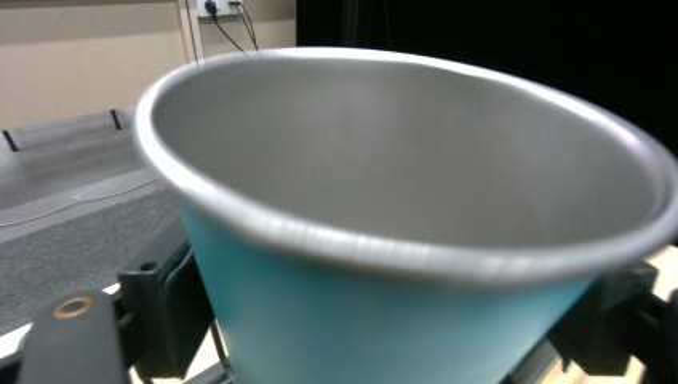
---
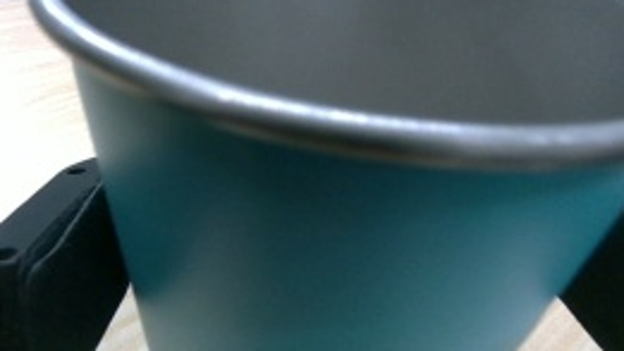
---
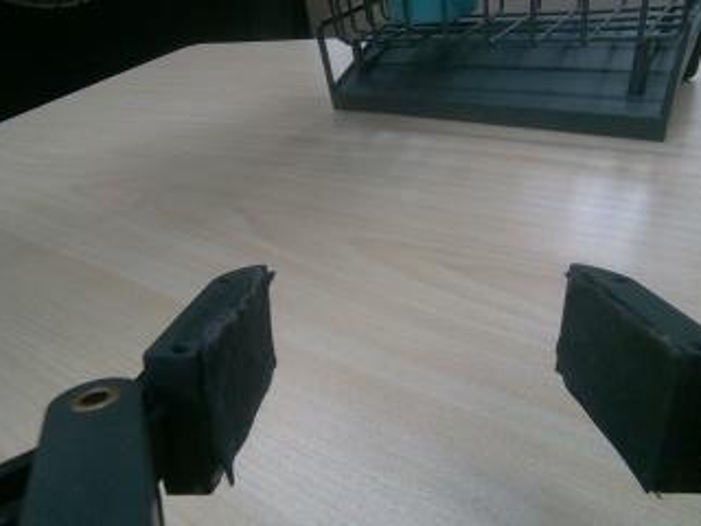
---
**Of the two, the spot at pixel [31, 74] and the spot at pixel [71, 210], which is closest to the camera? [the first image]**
The spot at pixel [31, 74]

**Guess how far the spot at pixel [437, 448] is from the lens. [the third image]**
~13.7 centimeters

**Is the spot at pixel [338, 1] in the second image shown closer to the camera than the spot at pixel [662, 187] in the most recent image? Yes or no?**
Yes

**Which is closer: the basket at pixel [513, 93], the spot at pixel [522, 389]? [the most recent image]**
The spot at pixel [522, 389]

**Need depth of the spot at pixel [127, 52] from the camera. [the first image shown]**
~118.9 centimeters

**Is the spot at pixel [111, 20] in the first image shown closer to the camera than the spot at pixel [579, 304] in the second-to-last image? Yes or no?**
No

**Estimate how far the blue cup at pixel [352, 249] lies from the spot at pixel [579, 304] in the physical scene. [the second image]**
~5.7 centimeters

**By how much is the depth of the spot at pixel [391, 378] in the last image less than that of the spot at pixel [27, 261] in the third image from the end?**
92.7 centimeters

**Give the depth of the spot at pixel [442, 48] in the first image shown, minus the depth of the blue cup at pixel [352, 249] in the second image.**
104.1 centimeters

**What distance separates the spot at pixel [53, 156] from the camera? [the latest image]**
~41.4 centimeters

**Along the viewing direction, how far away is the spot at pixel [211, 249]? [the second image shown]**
~5.4 centimeters

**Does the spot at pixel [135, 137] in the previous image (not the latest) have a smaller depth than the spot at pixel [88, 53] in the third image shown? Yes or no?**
Yes

